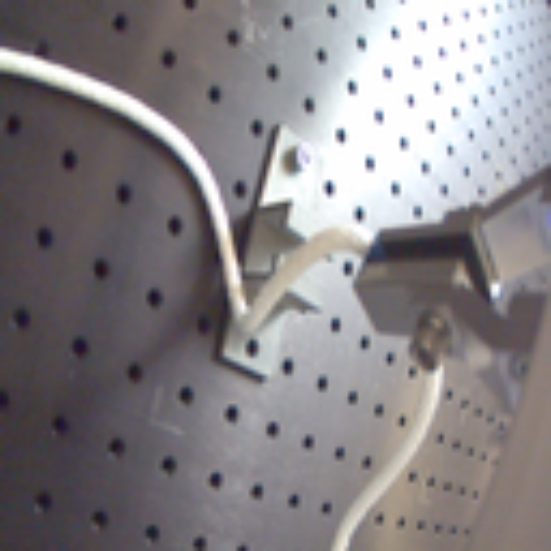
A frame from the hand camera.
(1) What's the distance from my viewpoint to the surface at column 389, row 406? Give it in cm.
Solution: 27 centimetres
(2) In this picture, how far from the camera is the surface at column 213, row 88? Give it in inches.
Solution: 8 inches
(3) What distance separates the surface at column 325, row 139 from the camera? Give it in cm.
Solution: 23 centimetres
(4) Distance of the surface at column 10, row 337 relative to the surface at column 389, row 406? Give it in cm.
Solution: 21 centimetres
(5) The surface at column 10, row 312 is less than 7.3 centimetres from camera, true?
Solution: Nope
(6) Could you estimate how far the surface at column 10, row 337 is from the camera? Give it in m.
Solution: 0.15 metres
